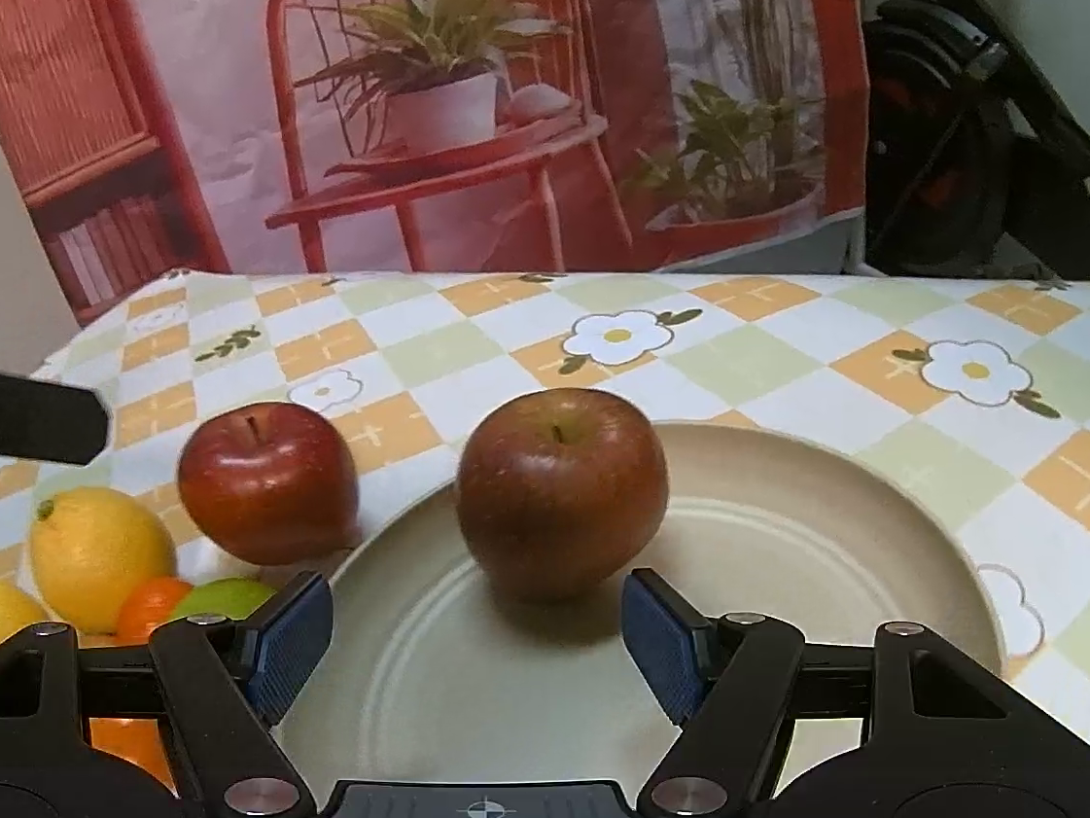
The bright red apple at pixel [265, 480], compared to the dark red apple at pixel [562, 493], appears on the left side in the image.
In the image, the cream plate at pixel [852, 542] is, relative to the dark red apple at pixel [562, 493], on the right.
